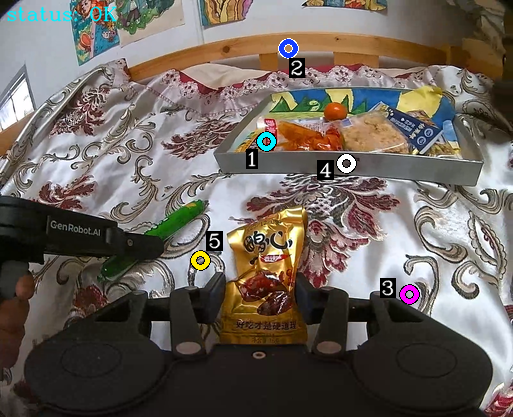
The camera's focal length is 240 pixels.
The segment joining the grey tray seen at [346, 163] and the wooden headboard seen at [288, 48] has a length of 432 mm.
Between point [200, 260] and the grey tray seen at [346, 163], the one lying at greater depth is the grey tray seen at [346, 163].
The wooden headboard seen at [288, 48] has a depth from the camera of 481 mm.
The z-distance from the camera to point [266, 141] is 271 mm.
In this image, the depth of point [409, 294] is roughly 140 mm.
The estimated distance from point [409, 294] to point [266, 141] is 220 mm.
